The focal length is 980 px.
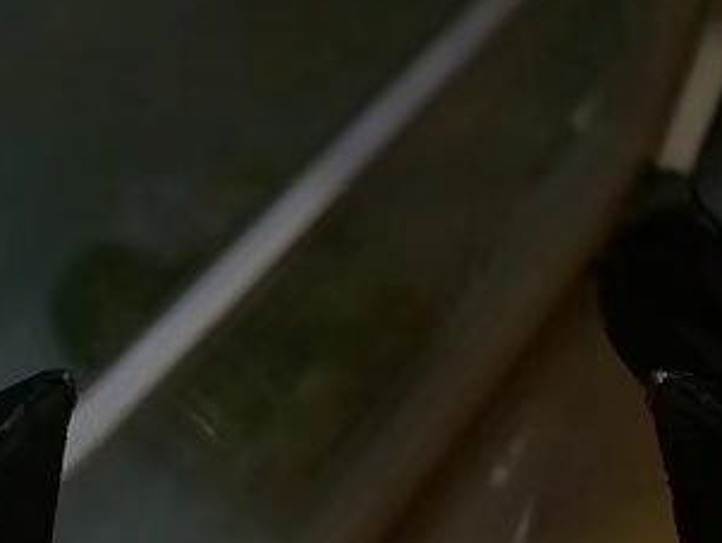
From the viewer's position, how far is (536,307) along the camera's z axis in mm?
661

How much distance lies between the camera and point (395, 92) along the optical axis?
36.0 centimetres

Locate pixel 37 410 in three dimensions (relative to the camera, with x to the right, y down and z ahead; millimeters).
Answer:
(-32, 14, 95)

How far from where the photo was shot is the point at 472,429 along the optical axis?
65.6 centimetres

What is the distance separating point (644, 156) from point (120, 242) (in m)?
0.43

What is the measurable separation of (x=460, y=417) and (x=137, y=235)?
304 mm

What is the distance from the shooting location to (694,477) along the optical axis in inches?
3.96

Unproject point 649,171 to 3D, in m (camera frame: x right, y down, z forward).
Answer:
(0.204, -0.071, 0.705)

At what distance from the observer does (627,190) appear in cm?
70.0

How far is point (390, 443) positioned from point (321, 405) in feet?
0.28

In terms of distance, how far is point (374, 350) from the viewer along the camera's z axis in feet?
1.67

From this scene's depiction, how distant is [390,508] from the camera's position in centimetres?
58.8

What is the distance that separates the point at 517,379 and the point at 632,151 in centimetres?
17.4

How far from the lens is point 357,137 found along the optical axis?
0.35 m

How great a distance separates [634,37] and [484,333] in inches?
7.83

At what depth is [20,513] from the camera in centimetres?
8.8

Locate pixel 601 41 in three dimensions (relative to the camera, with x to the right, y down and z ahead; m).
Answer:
(0.136, -0.130, 0.563)
